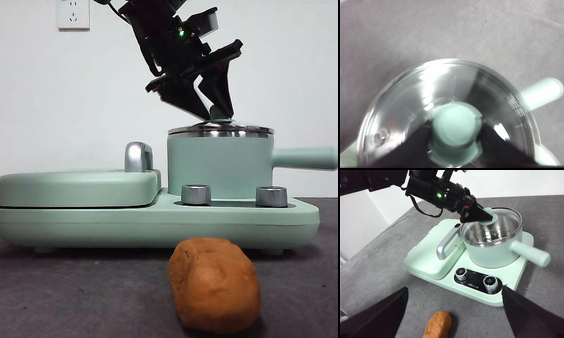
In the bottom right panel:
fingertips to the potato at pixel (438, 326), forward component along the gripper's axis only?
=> 6.9 inches.
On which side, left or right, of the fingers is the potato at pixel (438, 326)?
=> Left.
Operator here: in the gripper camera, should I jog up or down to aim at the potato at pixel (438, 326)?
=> Down.
